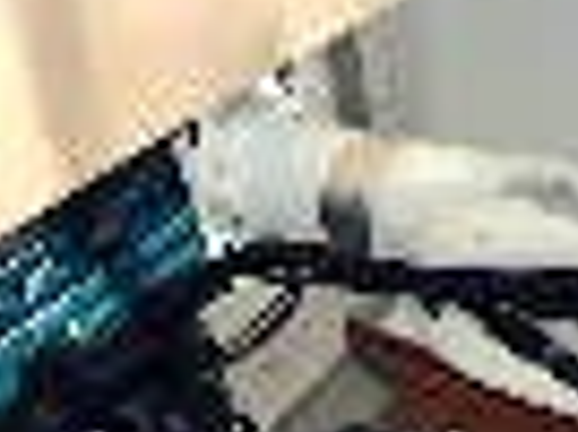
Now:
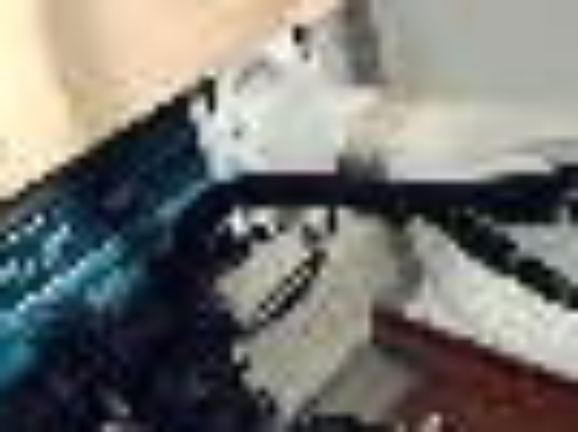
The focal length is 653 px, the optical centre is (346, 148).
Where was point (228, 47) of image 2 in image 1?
[218, 85]
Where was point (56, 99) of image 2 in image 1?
[45, 142]
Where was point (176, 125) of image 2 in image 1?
[160, 162]
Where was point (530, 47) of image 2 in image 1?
[512, 67]
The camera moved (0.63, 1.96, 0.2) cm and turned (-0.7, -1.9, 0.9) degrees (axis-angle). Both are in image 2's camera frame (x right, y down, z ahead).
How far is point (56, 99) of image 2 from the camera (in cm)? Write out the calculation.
Match in image 1: (45, 142)
Lens distortion: too large to triangulate
Depth by eye ≈ 36.3 cm
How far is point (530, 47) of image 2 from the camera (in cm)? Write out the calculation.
Match in image 1: (512, 67)
Lens distortion: small
With the camera's turn undone = (512, 67) rotated by (0.7, 1.9, -0.9) degrees = (534, 55)
Disparity in y = 55 - 47 = 8 px, too small to triangulate
Depth by eye ≈ 132.3 cm
